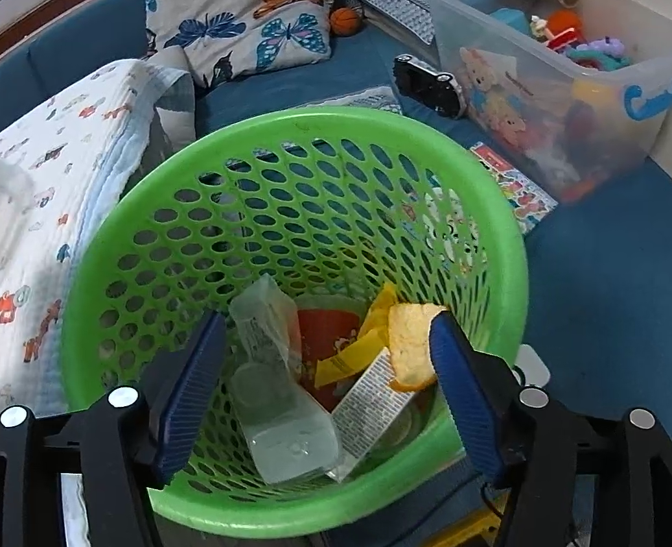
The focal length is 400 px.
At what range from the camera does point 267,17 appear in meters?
0.921

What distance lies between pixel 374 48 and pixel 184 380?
104.1 centimetres

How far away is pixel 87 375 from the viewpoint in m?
0.192

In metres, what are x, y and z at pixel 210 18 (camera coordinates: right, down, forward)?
(-0.357, -0.704, 0.914)

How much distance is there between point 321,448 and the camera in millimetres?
235

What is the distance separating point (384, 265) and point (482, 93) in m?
0.407

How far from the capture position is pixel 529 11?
0.599 m

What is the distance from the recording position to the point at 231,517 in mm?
135

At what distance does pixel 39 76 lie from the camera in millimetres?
953

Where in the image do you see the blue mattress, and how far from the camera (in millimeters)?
[636, 284], 435 millimeters

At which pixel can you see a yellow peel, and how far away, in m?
(412, 339), 0.294 m

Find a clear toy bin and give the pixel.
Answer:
(571, 83)

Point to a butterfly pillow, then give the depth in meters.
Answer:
[240,5], 0.911 meters

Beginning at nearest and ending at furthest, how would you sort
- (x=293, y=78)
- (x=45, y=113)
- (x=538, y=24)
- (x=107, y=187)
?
(x=107, y=187), (x=45, y=113), (x=538, y=24), (x=293, y=78)

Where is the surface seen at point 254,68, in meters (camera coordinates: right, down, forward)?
(-0.214, -0.531, 0.933)

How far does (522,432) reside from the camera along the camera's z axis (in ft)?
0.241

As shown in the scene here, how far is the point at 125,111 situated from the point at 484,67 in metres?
0.514

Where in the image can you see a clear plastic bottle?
(282, 414)

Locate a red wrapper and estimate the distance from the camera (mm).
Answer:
(324, 333), 362 mm

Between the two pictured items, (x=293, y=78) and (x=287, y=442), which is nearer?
(x=287, y=442)

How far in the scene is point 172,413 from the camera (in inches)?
2.97

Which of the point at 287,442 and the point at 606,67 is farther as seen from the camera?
the point at 606,67

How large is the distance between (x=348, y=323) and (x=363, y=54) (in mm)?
815
